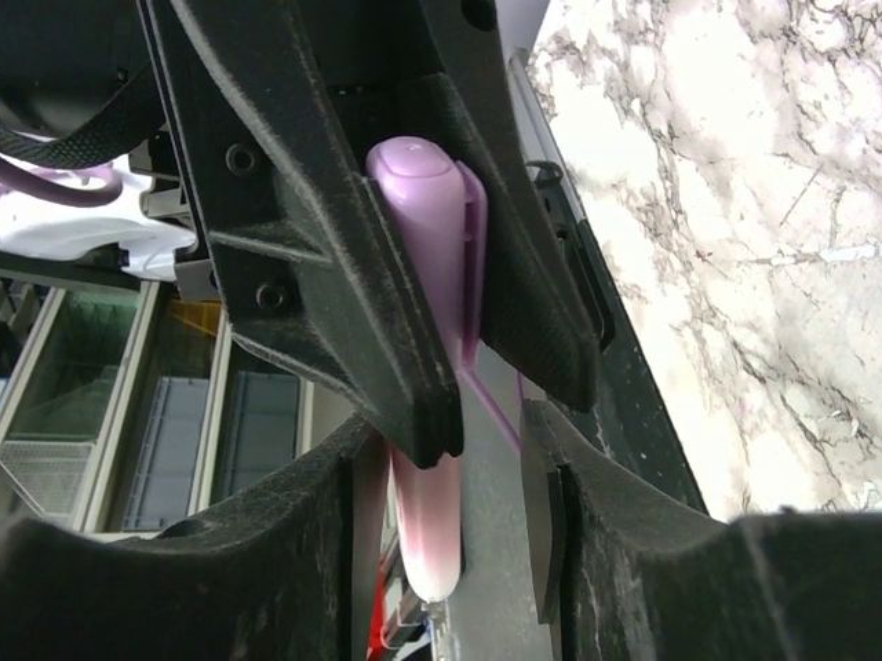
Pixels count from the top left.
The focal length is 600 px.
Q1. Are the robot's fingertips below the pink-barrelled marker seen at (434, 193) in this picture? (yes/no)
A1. yes

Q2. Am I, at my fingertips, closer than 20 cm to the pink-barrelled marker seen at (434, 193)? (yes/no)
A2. yes

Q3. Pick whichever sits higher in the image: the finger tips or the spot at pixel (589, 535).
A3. the finger tips

